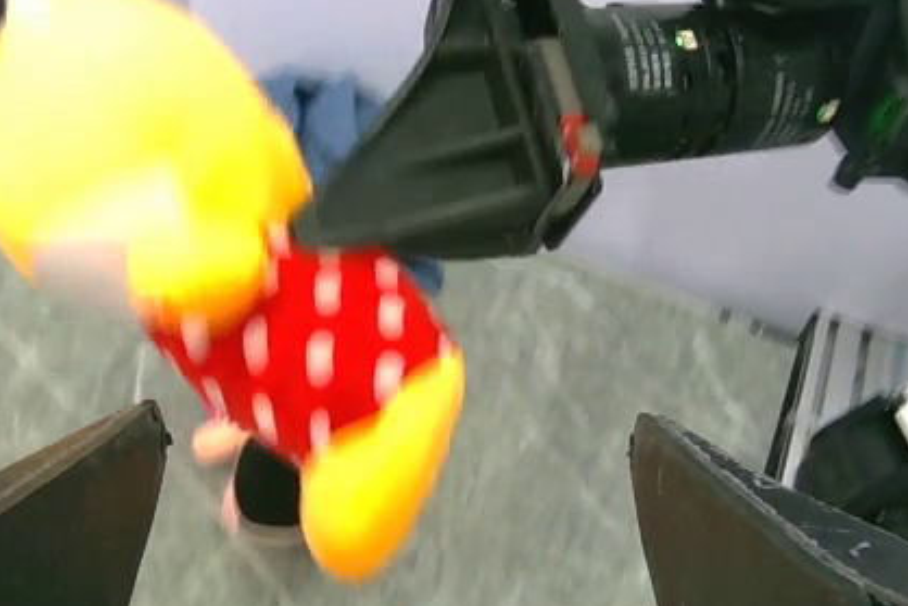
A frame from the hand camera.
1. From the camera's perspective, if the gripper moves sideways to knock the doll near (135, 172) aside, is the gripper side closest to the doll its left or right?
left
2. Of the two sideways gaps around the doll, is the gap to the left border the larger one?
no
